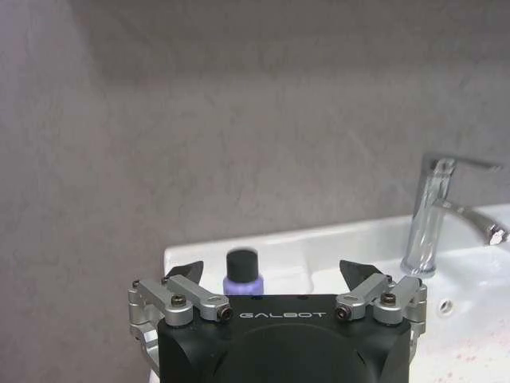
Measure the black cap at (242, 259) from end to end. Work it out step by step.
Real size ≈ 3.5 cm
Endpoints: (242, 248), (242, 282)
Size in pixels = 282 - 248 = 34 px
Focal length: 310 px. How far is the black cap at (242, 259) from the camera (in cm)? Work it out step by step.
Distance from the camera = focal length × real size / size in pixels = 310 × 3.5 / 34 = 31.9 cm
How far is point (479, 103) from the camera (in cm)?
51.6
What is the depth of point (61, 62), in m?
0.389
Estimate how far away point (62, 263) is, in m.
0.460
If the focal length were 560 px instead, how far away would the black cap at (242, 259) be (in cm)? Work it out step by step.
Distance from the camera = focal length × real size / size in pixels = 560 × 3.5 / 34 = 57.6 cm
